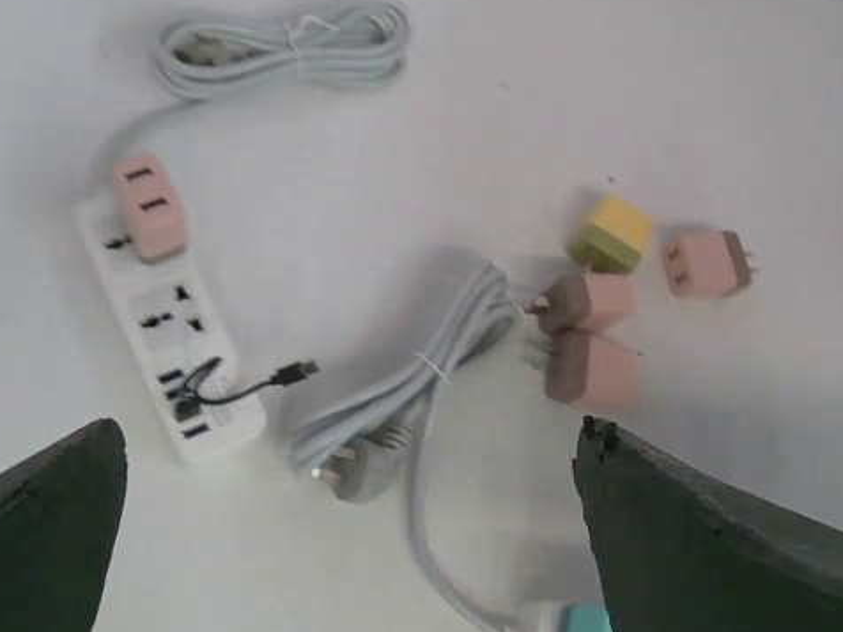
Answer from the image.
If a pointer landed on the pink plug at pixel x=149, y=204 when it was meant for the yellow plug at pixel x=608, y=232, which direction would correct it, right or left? Right
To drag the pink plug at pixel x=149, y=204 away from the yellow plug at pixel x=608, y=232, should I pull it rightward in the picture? No
